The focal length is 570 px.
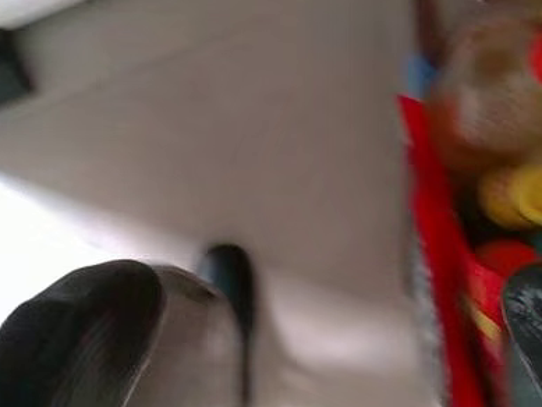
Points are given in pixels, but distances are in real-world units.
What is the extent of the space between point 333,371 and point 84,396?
592 millimetres

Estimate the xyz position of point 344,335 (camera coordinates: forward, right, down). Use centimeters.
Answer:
(62.8, 8.4, 15.0)

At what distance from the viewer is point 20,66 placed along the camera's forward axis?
625 millimetres

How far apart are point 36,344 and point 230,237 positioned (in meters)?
0.573

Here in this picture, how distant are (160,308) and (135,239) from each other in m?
0.554

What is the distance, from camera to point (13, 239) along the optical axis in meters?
0.646

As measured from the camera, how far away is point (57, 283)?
8.3cm

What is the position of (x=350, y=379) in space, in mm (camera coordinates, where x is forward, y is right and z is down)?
(628, 91, 201)

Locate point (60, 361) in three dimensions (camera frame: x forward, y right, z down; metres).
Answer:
(0.066, -0.025, 0.019)

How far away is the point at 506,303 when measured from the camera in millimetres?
100

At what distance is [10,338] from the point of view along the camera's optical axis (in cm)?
6.9

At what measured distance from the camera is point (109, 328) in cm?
7.9

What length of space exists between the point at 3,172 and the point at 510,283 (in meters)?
0.652

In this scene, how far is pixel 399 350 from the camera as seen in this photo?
623mm

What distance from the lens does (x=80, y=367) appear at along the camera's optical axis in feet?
0.226

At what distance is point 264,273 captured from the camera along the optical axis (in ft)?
2.089
